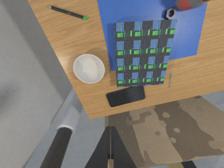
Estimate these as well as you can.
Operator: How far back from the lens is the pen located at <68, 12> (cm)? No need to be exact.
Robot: 28 centimeters
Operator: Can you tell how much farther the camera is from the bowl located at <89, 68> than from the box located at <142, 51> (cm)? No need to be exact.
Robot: 5 centimeters
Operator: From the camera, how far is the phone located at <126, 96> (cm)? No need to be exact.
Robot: 42 centimeters
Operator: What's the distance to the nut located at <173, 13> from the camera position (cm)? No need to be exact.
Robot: 28 centimeters
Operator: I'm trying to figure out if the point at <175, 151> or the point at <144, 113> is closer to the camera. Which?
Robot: the point at <175, 151>
